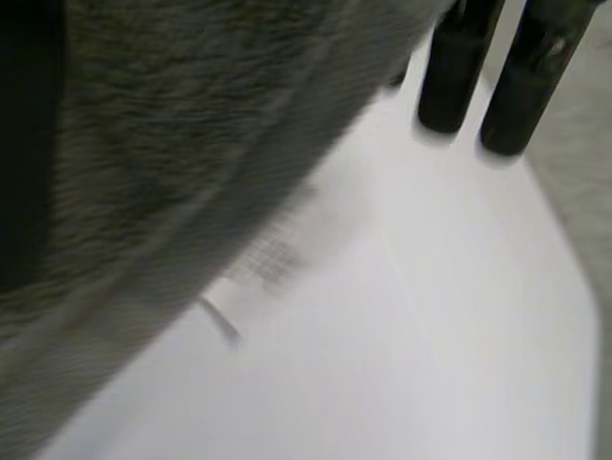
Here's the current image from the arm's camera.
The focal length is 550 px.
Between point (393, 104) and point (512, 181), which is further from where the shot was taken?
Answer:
point (512, 181)
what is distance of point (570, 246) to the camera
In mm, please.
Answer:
574
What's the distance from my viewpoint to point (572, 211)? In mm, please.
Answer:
561
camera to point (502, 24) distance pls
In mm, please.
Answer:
528
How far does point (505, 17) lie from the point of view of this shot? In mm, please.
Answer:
525
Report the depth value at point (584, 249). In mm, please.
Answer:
570
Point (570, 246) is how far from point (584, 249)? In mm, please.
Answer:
13
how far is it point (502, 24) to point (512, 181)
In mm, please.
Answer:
148
